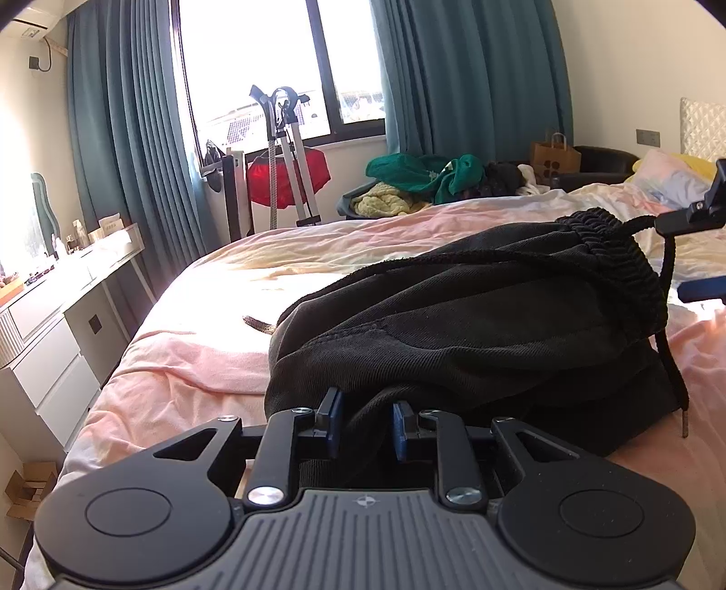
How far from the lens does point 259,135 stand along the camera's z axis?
5.972 ft

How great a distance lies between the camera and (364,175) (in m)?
1.868

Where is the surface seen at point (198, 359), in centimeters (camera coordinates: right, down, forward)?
(-21.1, 5.5, 39.1)

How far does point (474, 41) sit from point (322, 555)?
90.36 inches

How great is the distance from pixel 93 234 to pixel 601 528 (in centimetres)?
201.6

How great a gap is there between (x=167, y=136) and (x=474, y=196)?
65.89 inches

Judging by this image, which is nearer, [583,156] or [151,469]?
[151,469]

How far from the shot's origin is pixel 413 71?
152.7cm

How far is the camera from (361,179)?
187.6 cm

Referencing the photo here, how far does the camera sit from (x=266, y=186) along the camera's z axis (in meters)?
1.350

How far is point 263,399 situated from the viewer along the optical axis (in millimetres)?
315

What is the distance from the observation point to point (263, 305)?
1.664 ft

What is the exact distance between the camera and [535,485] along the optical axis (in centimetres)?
6.0

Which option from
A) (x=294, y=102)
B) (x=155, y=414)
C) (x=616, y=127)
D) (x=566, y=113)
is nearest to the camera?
(x=155, y=414)

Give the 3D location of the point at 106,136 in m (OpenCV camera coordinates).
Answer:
(-1.534, -1.060, 1.352)

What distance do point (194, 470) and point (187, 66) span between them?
2.433 metres

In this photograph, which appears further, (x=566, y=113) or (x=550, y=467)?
(x=566, y=113)

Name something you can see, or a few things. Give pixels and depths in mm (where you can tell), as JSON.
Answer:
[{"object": "white dresser", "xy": [50, 336]}, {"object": "garment steamer stand", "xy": [288, 154], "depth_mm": 1275}, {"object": "paper bag", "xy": [555, 157], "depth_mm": 1620}, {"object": "bed", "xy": [218, 363], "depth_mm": 376}, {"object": "black drawstring garment", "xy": [477, 327]}]
